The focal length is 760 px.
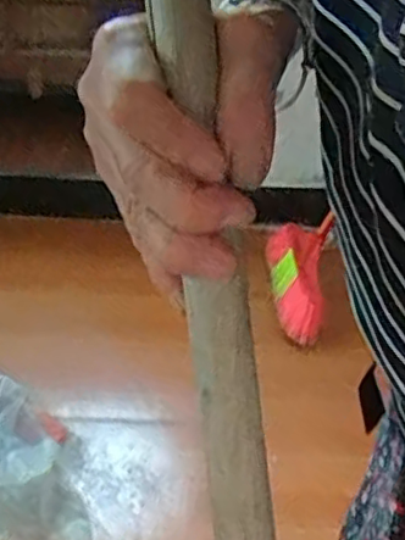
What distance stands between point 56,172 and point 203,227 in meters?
1.95

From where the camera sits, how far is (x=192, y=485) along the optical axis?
1.35 metres

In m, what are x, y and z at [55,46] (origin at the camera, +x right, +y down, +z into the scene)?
(-0.383, -0.584, 1.983)

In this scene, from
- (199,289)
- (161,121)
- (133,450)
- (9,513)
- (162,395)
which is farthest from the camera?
(162,395)

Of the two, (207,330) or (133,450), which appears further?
(133,450)

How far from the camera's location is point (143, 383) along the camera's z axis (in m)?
1.60

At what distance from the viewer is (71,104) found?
83.04 inches

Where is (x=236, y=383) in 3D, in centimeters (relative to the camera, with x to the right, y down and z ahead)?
(1.3, 4.3, 28.8)

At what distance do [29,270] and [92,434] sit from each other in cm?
52.9

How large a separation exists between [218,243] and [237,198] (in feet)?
0.06

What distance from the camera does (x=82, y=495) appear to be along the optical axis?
4.267 ft

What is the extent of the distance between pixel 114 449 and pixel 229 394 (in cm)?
116.2

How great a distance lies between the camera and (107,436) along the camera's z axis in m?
1.42

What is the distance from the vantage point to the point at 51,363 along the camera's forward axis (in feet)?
5.28

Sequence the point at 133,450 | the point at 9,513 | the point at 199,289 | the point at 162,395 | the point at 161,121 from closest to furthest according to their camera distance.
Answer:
the point at 161,121, the point at 199,289, the point at 9,513, the point at 133,450, the point at 162,395

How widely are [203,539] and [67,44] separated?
52.19 inches

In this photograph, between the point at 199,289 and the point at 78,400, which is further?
the point at 78,400

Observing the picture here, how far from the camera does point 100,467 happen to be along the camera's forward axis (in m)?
1.36

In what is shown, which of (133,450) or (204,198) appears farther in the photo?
(133,450)

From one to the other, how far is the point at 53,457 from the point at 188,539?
0.857ft

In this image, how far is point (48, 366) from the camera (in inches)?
63.13

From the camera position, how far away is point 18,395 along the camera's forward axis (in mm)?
1345

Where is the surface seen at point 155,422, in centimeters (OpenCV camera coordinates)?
(-9.0, 29.4, 148.0)
